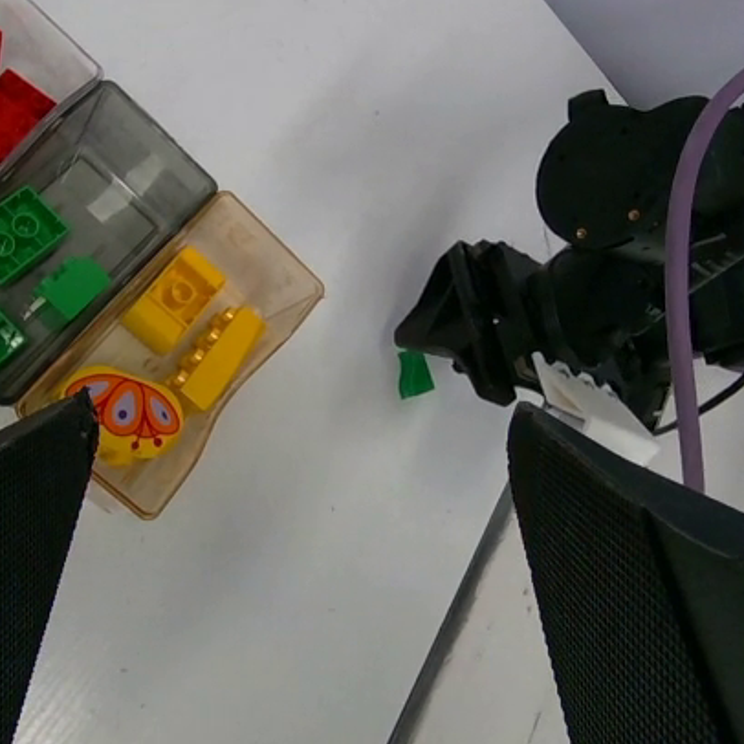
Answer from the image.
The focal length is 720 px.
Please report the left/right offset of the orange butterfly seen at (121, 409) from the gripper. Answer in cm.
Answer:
9.8 centimeters left.
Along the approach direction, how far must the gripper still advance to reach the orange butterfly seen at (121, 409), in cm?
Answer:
About 11.4 centimeters.
